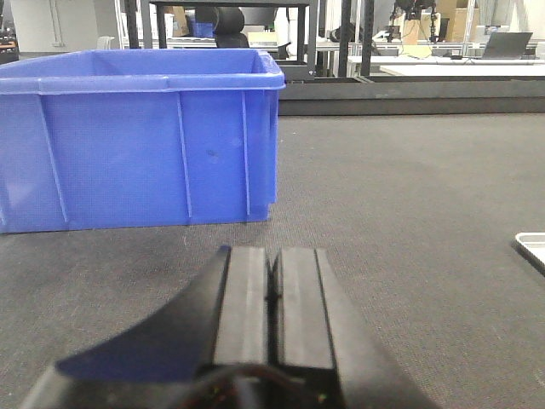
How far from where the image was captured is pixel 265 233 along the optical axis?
1.523 ft

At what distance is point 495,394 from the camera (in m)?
0.261

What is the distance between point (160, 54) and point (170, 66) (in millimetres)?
30

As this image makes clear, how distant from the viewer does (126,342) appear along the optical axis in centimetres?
7.3

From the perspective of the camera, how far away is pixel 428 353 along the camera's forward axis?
29.4cm

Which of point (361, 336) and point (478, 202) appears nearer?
point (361, 336)

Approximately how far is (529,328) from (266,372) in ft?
1.081

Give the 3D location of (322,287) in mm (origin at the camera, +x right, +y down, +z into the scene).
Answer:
(14, 23, 96)

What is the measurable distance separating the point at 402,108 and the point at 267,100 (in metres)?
0.794

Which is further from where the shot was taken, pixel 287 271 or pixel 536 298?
pixel 536 298

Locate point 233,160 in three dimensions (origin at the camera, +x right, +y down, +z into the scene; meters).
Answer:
(-0.030, -0.027, 0.451)

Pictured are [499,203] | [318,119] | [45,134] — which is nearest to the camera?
[45,134]

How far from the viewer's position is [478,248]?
43.4 cm

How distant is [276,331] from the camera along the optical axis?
81 millimetres

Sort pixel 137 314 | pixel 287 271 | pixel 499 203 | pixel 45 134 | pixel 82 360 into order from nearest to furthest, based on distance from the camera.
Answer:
pixel 82 360 < pixel 287 271 < pixel 137 314 < pixel 45 134 < pixel 499 203

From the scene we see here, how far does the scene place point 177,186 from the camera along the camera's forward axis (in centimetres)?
45.7

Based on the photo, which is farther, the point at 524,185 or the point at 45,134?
the point at 524,185

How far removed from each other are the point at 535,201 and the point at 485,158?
20.4 cm

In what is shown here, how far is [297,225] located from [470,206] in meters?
0.231

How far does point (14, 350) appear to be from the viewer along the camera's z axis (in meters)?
0.295

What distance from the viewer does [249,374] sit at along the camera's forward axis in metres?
0.070

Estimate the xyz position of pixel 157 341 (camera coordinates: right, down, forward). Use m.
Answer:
(-0.018, 0.027, 0.072)

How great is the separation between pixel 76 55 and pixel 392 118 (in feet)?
2.431
